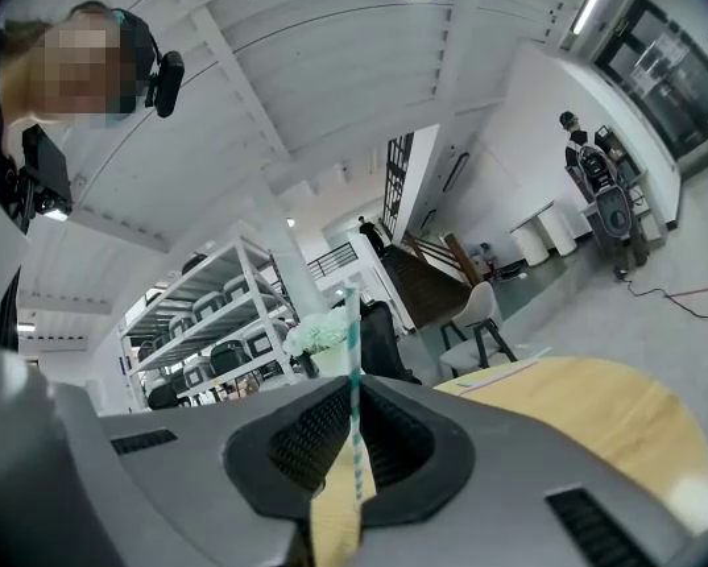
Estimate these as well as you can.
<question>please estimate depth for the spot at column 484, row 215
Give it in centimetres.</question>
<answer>373.5 cm.</answer>
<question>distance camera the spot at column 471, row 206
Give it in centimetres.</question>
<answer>399.3 cm.</answer>
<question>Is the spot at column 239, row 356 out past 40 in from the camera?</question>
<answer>Yes.</answer>
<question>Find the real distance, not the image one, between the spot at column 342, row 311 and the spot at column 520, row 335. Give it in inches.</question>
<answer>75.0 in.</answer>
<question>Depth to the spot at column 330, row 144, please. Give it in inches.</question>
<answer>77.4 in.</answer>
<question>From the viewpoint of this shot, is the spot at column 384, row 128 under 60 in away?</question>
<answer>No.</answer>
